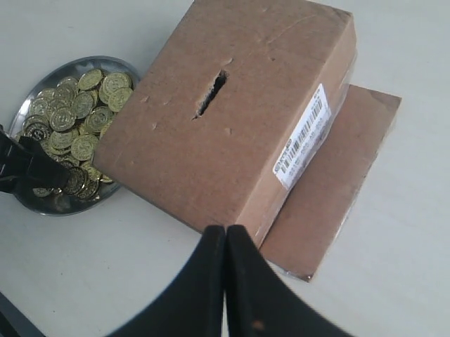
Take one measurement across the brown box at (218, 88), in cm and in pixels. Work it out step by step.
Real size ≈ 15.5 cm
Endpoints: (160, 54), (317, 147)
Apparent size = √((317 − 160)² + (147 − 54)²) = 182 px
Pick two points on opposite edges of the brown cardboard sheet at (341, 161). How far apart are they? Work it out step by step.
Real size ≈ 19.4 cm
Endpoints: (283, 268), (380, 93)
Apparent size = √((380 − 283)² + (268 − 93)²) = 200 px
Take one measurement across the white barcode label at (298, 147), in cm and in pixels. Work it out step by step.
Real size ≈ 7.6 cm
Endpoints: (280, 181), (325, 98)
Apparent size = √((325 − 280)² + (181 − 98)²) = 94 px
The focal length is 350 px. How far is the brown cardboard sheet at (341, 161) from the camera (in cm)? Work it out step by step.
Distance from the camera = focal length × real size ÷ apparent size = 350 × 19.4 ÷ 200 = 33.9 cm
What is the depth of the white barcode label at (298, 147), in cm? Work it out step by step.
Distance from the camera = focal length × real size ÷ apparent size = 350 × 7.6 ÷ 94 = 28.3 cm
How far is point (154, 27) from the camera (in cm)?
46.3
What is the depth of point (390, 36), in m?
0.368
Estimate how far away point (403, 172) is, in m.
0.315
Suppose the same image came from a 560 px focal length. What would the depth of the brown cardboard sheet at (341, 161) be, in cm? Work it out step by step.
Distance from the camera = focal length × real size ÷ apparent size = 560 × 19.4 ÷ 200 = 54.3 cm
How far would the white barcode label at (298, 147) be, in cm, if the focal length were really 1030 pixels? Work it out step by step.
Distance from the camera = focal length × real size ÷ apparent size = 1030 × 7.6 ÷ 94 = 83.3 cm
